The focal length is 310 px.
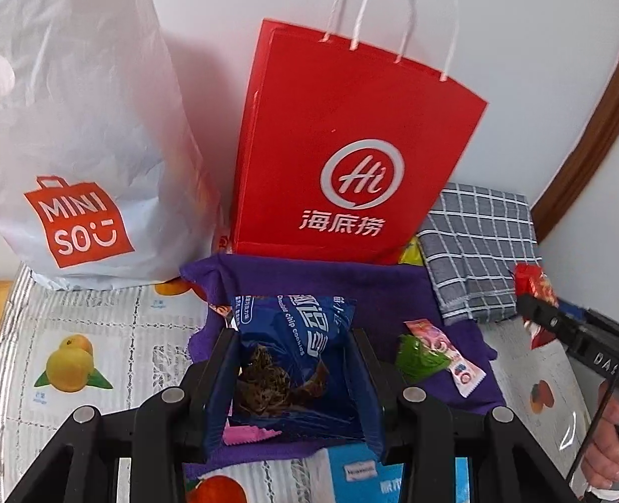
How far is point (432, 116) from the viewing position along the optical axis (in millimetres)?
251

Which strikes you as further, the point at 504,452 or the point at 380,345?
the point at 380,345

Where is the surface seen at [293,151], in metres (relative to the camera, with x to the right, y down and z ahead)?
(-0.013, -0.087, 0.255)

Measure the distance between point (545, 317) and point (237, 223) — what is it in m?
0.294

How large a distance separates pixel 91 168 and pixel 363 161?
0.231m

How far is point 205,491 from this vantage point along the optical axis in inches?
7.44

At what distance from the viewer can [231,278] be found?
320 millimetres

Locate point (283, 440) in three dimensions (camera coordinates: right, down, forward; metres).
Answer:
(-0.020, 0.160, 0.223)

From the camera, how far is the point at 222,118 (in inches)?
12.66

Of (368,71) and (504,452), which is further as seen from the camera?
(368,71)

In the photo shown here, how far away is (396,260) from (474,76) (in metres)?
0.291

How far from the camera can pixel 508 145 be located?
1.438 ft

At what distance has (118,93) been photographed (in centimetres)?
14.4

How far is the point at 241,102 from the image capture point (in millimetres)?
312

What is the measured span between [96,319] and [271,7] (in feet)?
1.219

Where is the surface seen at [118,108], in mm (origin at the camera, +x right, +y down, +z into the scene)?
(-119, -92, 151)

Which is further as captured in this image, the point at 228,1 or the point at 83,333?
the point at 83,333

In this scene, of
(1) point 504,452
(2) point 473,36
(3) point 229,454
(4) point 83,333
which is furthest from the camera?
(2) point 473,36

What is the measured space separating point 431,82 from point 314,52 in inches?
4.30

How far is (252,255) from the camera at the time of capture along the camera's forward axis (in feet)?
1.118

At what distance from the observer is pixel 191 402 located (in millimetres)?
68

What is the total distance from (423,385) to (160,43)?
0.418 metres

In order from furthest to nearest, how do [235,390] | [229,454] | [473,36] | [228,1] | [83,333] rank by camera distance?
1. [473,36]
2. [83,333]
3. [228,1]
4. [229,454]
5. [235,390]
